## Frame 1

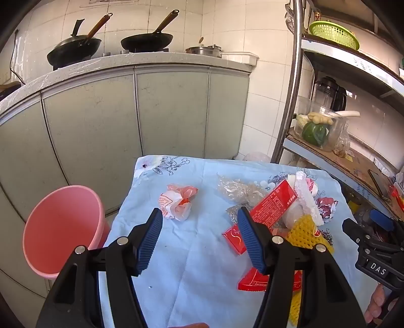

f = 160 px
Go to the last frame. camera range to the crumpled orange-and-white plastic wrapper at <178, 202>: 0.221 metres.
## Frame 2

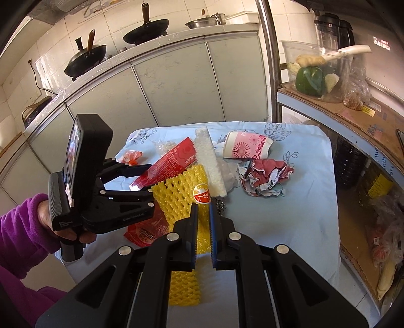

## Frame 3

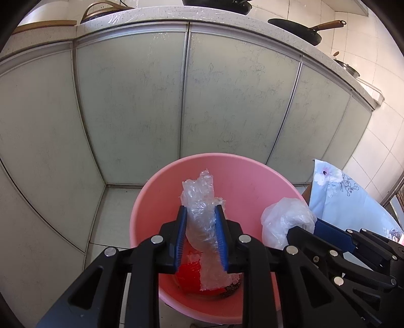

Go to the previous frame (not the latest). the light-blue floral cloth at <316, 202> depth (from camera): 0.173 metres.
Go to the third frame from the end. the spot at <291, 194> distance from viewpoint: 0.224 metres.
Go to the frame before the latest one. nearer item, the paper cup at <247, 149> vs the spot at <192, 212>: The spot at <192, 212>.
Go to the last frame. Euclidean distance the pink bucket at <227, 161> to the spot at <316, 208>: 0.178 metres.
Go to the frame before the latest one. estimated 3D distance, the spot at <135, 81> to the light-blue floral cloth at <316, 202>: 0.806 metres.
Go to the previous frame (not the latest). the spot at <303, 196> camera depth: 0.190 metres.
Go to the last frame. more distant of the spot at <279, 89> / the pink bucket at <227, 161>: The spot at <279, 89>.
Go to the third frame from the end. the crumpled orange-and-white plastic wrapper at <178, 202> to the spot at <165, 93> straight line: 0.579 metres.
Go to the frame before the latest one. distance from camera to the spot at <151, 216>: 0.162 metres.
